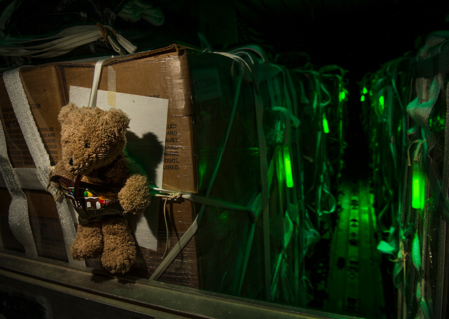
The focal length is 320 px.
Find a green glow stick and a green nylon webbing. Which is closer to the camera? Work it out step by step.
Green glow stick: pixel (417, 187), depth ≈ 83.8 cm
Green nylon webbing: pixel (201, 208), depth ≈ 57.3 cm
Depths: 57.3 < 83.8
Closer to the camera: green nylon webbing
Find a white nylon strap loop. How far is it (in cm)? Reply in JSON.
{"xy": [36, 152], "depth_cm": 67.6}
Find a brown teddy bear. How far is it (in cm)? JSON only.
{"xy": [100, 183], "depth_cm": 55.6}
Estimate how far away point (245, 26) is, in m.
0.624
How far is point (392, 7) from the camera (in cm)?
53.5
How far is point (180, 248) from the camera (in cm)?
58.5
